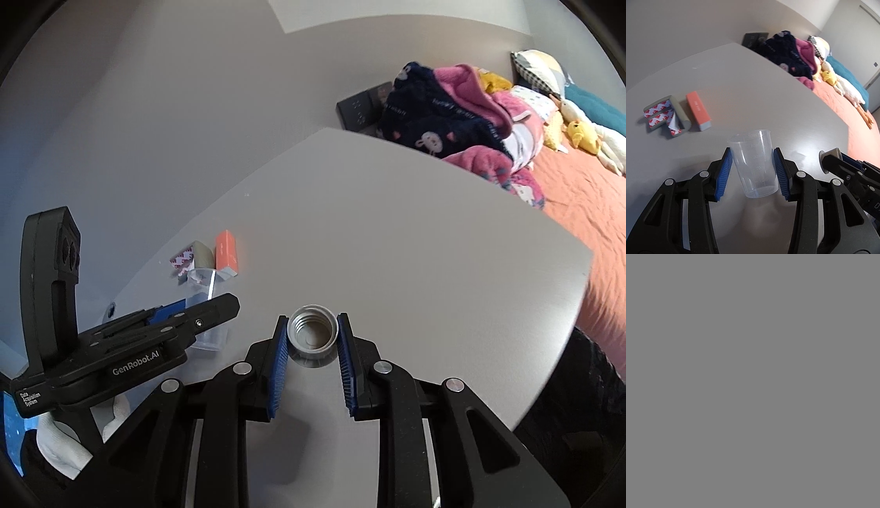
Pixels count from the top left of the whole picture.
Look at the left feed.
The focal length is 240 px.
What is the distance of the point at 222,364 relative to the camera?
206 mm

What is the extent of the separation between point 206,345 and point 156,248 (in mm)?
314

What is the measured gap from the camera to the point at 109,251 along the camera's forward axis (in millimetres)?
323

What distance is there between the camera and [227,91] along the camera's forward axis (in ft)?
0.984

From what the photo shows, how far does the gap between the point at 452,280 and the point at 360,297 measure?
80 mm

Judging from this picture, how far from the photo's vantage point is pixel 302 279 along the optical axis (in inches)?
9.13

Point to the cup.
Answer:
(206, 297)

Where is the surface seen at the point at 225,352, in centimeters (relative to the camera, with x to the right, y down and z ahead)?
(-8.6, 8.7, 21.3)

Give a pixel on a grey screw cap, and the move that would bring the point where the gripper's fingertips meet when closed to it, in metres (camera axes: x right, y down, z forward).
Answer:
[312,337], offset (-0.002, 0.003, -0.004)

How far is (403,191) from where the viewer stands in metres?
0.253

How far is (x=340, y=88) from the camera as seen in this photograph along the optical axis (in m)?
0.395

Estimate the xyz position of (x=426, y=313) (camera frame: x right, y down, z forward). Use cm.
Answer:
(8.8, 3.9, 17.0)

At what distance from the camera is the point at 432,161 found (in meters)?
0.265

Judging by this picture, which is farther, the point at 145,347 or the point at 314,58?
the point at 314,58

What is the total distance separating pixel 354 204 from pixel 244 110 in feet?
0.854

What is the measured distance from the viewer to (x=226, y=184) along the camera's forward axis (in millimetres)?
398

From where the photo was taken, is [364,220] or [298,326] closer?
[298,326]

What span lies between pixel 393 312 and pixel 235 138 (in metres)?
0.367

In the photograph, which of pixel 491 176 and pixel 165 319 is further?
pixel 491 176
